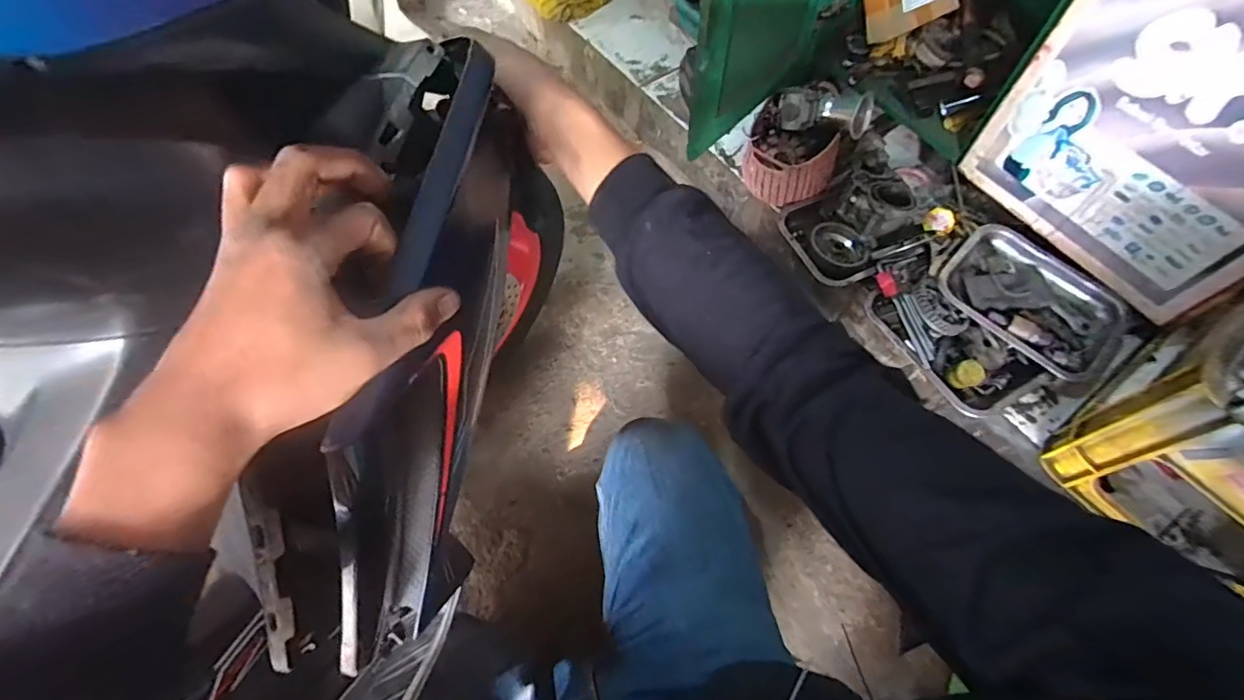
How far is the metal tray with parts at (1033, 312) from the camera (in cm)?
84.5
